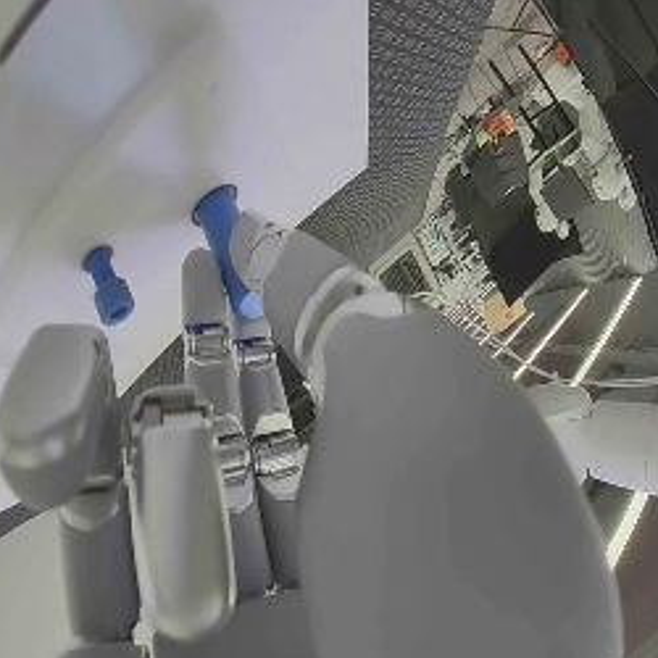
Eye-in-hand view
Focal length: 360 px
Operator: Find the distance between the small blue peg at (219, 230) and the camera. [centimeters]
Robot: ~13.2 cm
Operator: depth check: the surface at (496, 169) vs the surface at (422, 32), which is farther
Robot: the surface at (496, 169)
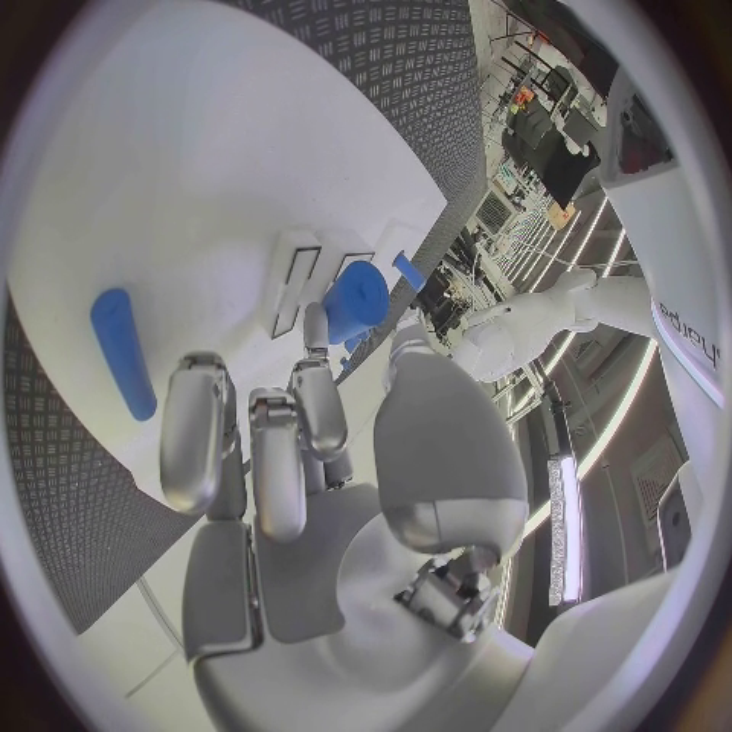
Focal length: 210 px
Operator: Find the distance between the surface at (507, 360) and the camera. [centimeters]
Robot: ~30.2 cm
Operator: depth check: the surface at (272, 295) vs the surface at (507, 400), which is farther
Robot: the surface at (507, 400)
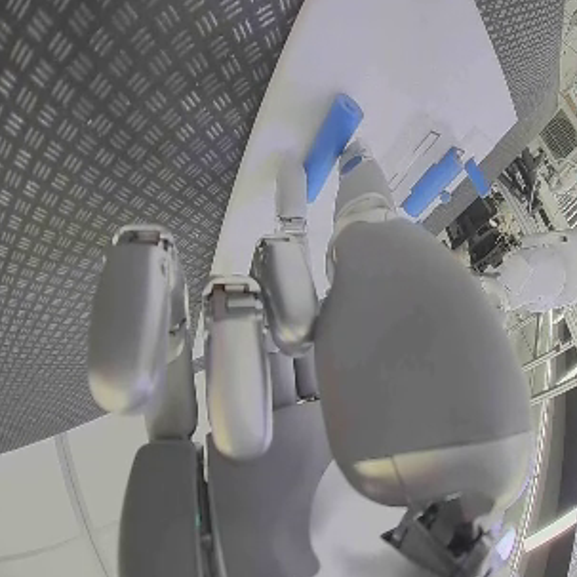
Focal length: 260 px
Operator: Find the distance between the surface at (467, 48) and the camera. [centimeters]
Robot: ~9.9 cm
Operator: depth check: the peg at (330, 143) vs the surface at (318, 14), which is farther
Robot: the peg at (330, 143)
